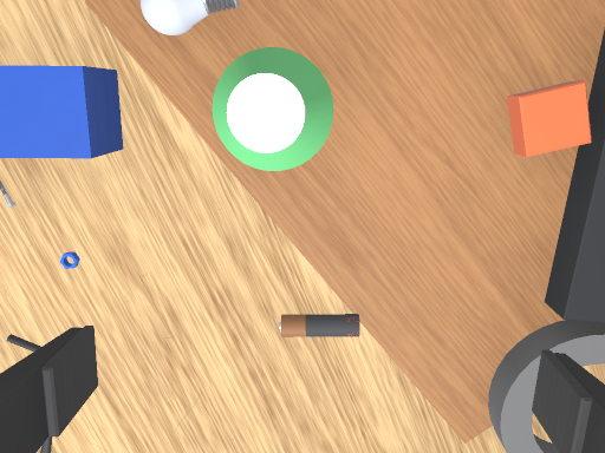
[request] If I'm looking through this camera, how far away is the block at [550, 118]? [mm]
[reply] around 285 mm
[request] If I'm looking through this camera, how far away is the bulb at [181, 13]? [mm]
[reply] around 270 mm
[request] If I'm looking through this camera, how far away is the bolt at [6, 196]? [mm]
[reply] around 321 mm
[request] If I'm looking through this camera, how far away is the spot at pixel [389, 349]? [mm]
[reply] around 345 mm
